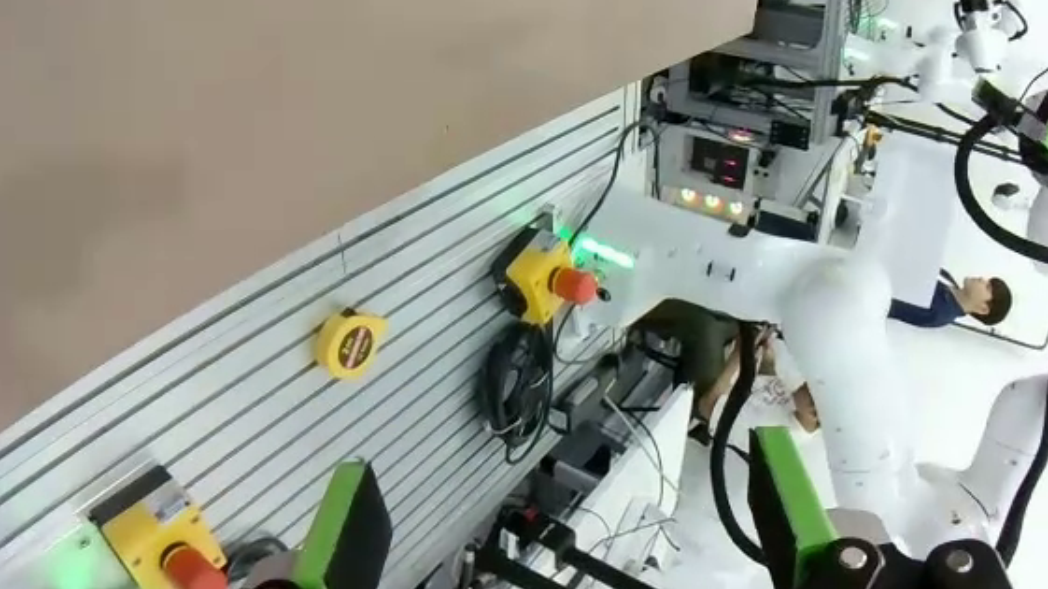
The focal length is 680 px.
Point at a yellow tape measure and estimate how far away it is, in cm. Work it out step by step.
Pixel: (352, 343)
Edge pixels: (332, 376), (360, 310)
Size in the image = √((360 − 332)² + (376 − 310)²) = 72 px
Actual size ≈ 6.1 cm
Depth = focal length × actual size ÷ size in the image = 680 × 6.1 ÷ 72 = 57.6 cm
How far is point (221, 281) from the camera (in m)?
0.30
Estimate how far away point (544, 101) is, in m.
0.49
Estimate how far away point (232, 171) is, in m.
0.29
